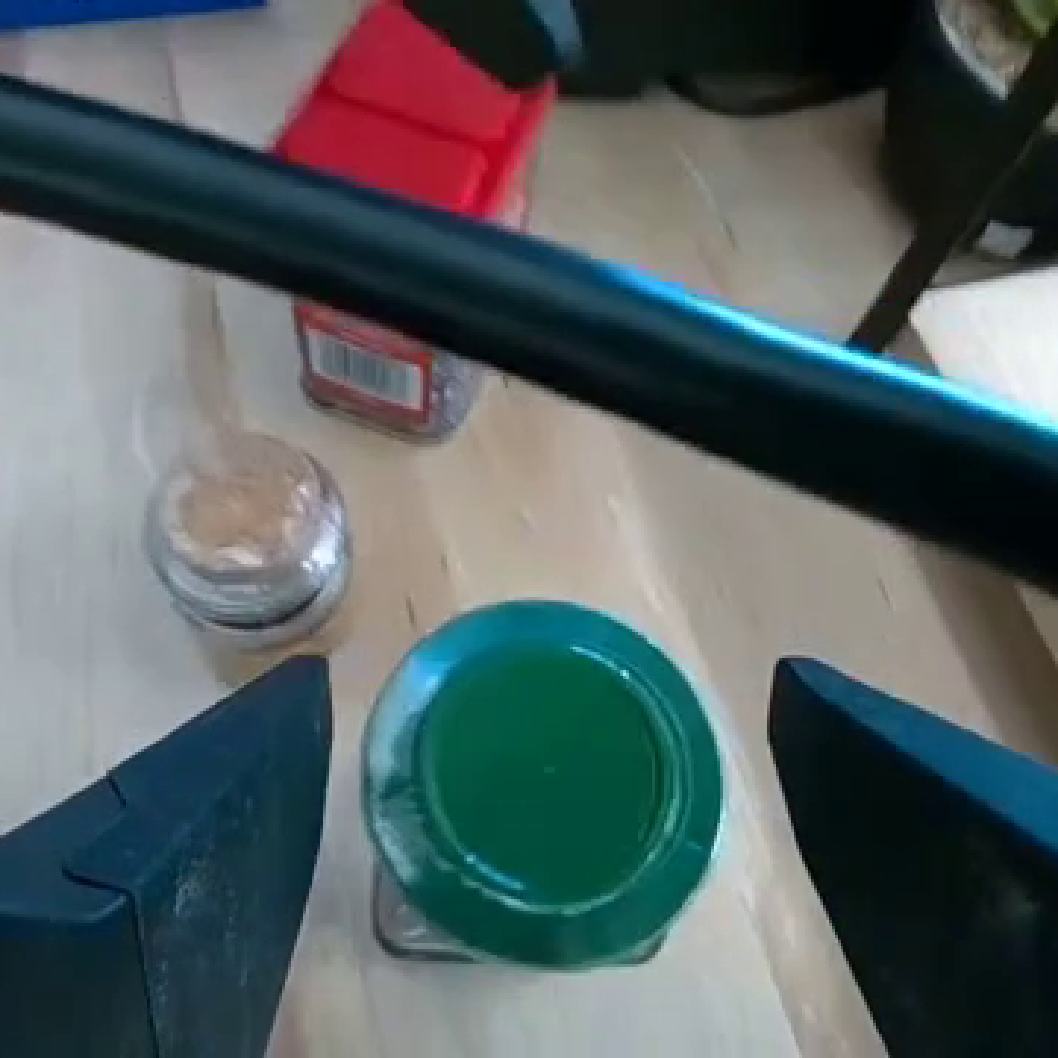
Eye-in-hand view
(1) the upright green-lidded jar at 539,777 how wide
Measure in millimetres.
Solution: 45 millimetres.
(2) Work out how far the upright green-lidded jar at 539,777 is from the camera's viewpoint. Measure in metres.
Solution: 0.115 metres.
